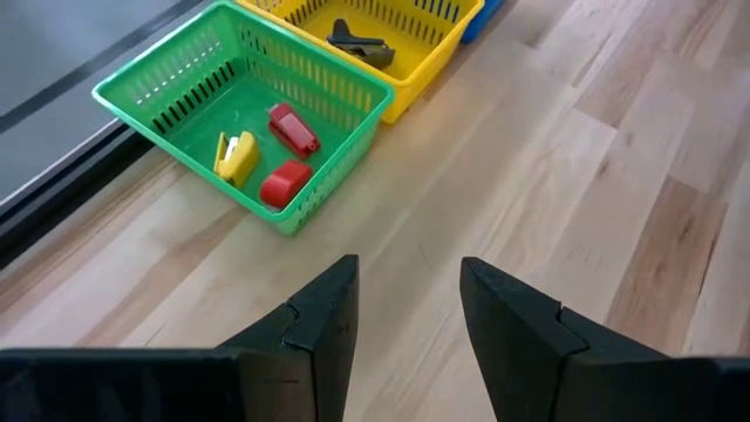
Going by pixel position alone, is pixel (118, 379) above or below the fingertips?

below

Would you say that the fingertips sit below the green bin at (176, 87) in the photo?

yes

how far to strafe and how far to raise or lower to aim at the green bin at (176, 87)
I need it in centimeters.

15.4 to the left, then 4.9 up

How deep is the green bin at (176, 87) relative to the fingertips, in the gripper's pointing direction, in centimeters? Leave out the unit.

18.5

